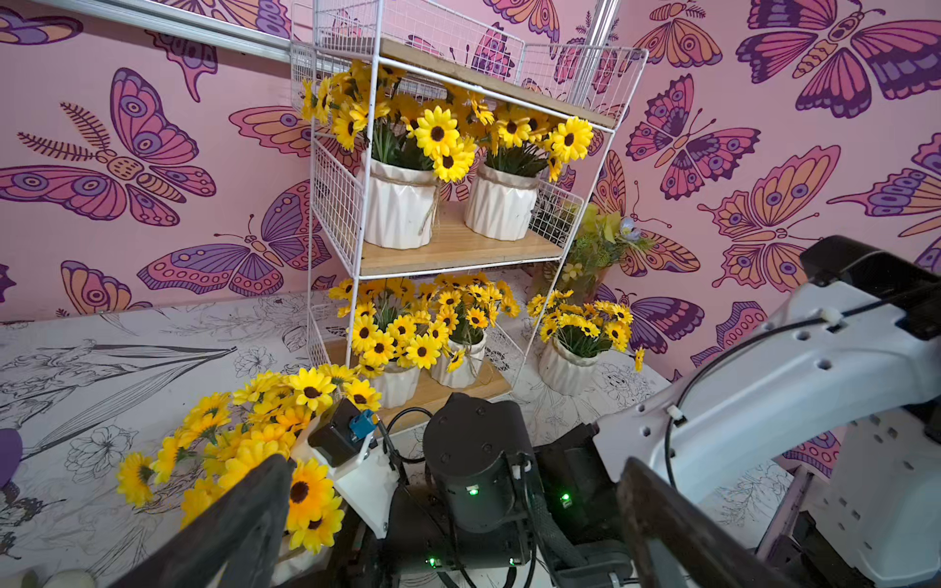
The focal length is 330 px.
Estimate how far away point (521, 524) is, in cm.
22.8
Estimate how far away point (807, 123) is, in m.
0.54
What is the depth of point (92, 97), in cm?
44.1
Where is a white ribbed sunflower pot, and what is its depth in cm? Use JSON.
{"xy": [505, 194], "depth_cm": 41.8}
